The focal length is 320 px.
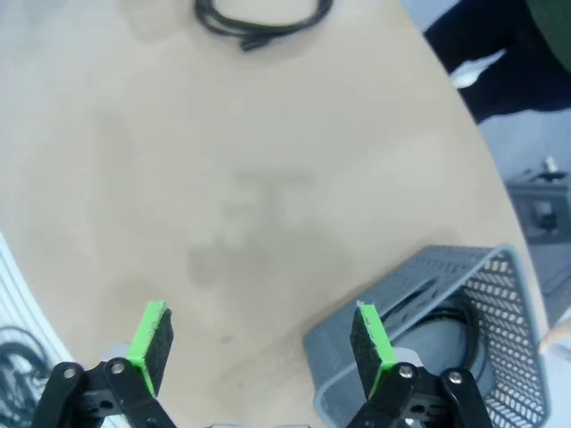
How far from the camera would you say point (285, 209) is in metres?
0.342

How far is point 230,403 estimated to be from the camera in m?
0.343

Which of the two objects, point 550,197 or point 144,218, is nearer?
point 144,218

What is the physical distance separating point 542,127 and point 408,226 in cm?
168.9

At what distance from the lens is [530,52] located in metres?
0.453

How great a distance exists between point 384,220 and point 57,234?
379 millimetres

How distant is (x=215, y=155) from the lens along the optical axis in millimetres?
332

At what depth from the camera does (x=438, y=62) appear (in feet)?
1.175

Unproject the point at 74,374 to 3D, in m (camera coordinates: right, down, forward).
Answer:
(-0.066, 0.048, 0.079)

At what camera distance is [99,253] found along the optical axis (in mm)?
320

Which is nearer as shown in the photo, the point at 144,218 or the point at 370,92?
the point at 144,218

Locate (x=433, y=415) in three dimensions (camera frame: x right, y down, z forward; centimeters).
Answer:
(4.7, 6.2, 8.4)

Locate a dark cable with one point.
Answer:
(471, 336)

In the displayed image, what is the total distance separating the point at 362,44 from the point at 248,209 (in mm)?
242

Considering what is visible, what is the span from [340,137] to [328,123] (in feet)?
0.067

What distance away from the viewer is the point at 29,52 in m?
0.294

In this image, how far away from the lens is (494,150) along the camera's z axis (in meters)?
1.298
